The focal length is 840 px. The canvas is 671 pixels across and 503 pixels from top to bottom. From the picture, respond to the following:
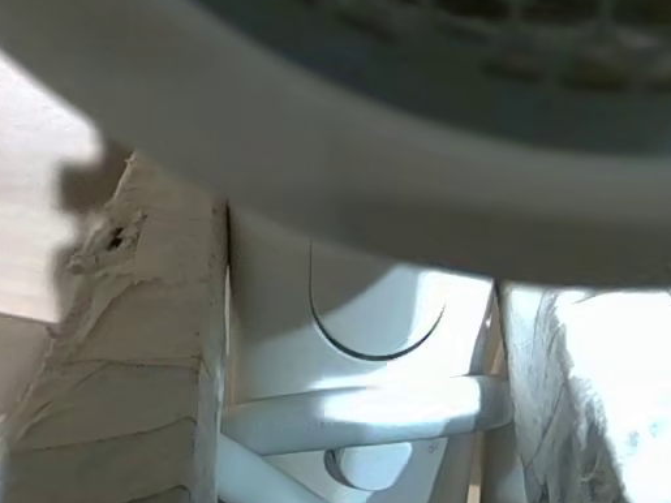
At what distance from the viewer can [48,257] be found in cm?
40.5

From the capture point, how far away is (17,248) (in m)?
0.40

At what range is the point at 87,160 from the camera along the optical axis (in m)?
0.40

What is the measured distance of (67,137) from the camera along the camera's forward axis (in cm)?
39.2

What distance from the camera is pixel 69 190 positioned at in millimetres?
399
